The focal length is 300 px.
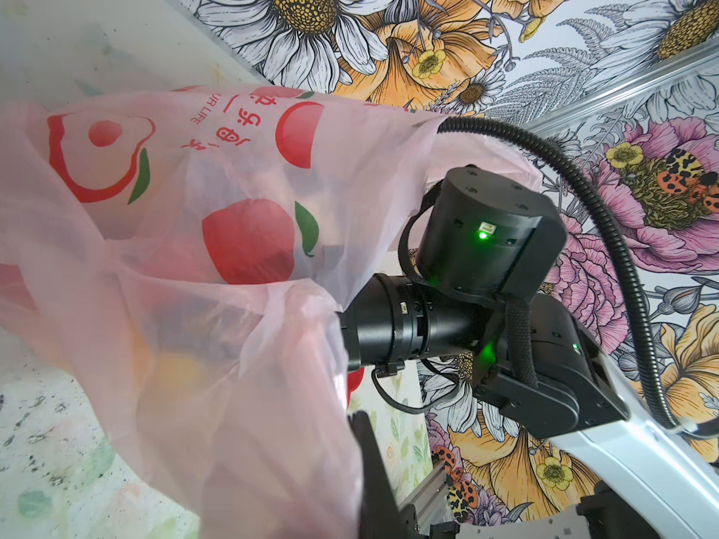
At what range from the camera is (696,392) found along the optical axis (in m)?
0.589

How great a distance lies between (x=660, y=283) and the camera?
0.637m

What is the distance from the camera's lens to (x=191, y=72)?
1.316 feet

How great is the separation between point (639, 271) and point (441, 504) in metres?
0.651

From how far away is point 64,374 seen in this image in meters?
0.235

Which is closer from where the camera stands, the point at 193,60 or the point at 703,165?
the point at 193,60

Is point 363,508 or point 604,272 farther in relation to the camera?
point 604,272

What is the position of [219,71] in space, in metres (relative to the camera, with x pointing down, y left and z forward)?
(-0.279, 0.211, 0.443)

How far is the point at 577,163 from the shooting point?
0.745 m

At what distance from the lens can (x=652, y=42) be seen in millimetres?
613

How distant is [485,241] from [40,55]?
408mm

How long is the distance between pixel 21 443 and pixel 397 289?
27.9cm

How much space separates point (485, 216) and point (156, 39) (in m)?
0.455

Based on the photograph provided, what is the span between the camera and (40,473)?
0.213 metres

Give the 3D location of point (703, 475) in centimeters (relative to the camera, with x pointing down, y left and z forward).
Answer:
(13.5, -24.2, 22.5)

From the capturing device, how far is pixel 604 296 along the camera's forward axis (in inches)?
26.92

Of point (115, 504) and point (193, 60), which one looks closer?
point (115, 504)
